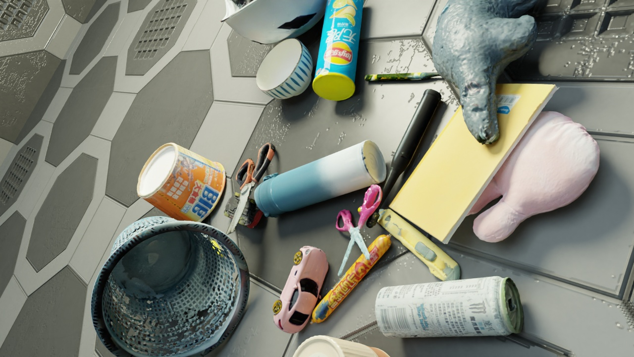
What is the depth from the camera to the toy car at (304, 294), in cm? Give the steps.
Edges: (319, 248), (283, 331)
Actual size across the view ≈ 12.5 cm
Size in pixels = sqrt((319 - 283)^2 + (331 - 248)^2) = 90 px
Focal length ≈ 450 px
Distance from the camera = focal length * actual size / size in pixels = 450 * 12.5 / 90 = 62.5 cm
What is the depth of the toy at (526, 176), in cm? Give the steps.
Edges: (577, 122), (489, 242)
Actual size across the view ≈ 16.4 cm
Size in pixels = sqrt((577 - 489)^2 + (242 - 122)^2) = 149 px
Distance from the camera = focal length * actual size / size in pixels = 450 * 16.4 / 149 = 49.5 cm
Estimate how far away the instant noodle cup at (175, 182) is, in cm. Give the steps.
Edges: (143, 166), (219, 199)
Actual size across the view ≈ 16.5 cm
Size in pixels = sqrt((219 - 143)^2 + (199 - 166)^2) = 83 px
Distance from the camera = focal length * actual size / size in pixels = 450 * 16.5 / 83 = 89.5 cm
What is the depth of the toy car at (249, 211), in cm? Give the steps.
Edges: (228, 200), (261, 219)
Actual size across the view ≈ 6.7 cm
Size in pixels = sqrt((261 - 228)^2 + (219 - 200)^2) = 38 px
Distance from the camera = focal length * actual size / size in pixels = 450 * 6.7 / 38 = 79.3 cm
